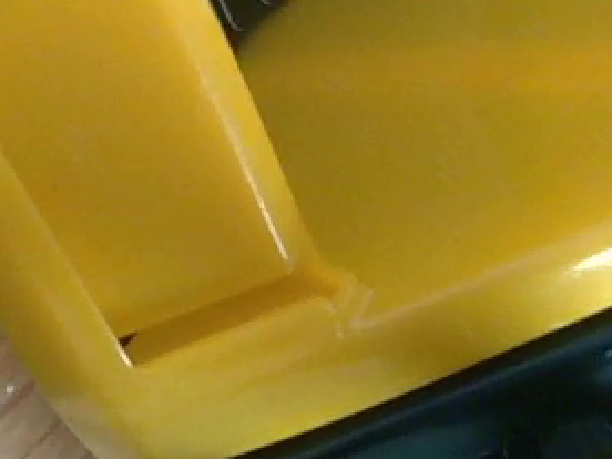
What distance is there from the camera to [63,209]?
6.4 cm

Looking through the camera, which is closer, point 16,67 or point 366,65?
point 16,67

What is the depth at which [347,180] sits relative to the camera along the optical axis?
84 millimetres

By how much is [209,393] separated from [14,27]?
0.03 m

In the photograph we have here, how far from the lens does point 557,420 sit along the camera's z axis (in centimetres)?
8.2

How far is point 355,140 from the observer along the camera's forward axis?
89 millimetres

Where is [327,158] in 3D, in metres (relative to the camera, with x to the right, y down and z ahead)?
(0.002, -0.007, 0.088)

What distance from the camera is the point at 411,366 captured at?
74 mm

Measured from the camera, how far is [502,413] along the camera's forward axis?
0.259 ft

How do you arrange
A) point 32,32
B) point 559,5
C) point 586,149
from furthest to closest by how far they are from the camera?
1. point 559,5
2. point 586,149
3. point 32,32

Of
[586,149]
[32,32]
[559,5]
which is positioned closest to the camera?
[32,32]

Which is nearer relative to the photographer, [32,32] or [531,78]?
[32,32]

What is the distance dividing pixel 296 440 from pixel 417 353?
1.3cm

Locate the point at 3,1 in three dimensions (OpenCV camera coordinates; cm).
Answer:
(-2.0, -1.5, 5.5)

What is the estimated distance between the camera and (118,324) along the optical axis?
0.231 feet

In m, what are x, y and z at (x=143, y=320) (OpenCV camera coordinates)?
(-0.013, 0.007, 0.071)

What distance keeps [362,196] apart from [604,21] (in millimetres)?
35

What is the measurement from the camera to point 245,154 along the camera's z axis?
0.07m

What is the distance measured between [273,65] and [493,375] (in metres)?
0.05

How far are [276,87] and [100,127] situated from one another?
0.149 feet

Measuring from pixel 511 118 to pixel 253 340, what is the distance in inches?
1.34

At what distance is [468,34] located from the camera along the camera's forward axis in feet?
0.33

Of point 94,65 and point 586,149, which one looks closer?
point 94,65
